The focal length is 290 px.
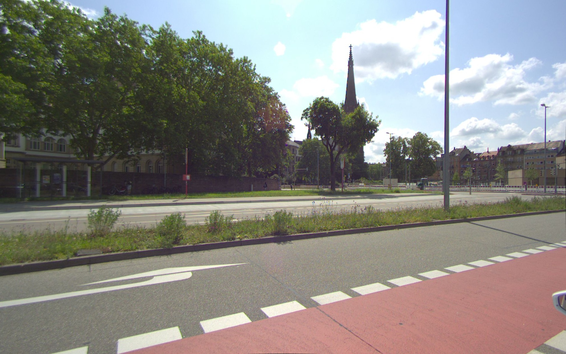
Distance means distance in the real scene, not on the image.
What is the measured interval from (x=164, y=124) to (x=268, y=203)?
13716 mm

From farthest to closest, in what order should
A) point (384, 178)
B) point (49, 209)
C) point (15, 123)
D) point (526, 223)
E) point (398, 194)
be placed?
1. point (384, 178)
2. point (398, 194)
3. point (15, 123)
4. point (49, 209)
5. point (526, 223)

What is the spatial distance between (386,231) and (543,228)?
5196 mm

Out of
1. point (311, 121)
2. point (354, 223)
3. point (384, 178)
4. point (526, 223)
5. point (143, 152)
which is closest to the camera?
point (354, 223)

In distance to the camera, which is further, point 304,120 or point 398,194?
point 304,120

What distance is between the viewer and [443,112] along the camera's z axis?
1208 cm

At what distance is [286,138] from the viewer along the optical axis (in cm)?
4641

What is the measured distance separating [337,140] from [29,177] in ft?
96.6

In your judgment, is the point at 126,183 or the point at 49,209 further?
the point at 126,183

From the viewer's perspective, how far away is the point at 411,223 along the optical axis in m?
9.33

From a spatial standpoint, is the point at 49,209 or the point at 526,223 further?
the point at 49,209

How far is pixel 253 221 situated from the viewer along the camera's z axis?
7598 mm

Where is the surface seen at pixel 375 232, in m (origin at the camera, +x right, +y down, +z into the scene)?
(2.44, 1.38, 7.81)

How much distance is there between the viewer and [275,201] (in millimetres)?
20769

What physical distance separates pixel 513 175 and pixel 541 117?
1127 inches

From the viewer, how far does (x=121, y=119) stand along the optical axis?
27474 millimetres

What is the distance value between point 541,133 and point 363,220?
4967cm

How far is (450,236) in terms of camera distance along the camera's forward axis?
7463mm

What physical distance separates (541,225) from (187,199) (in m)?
17.7

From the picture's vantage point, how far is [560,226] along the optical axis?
31.5 ft

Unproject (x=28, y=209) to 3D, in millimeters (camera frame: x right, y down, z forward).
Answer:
(-12753, 1468, 14415)

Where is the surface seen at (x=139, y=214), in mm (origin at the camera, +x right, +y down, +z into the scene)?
(-6211, 1468, 12409)

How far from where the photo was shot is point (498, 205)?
14.1 metres
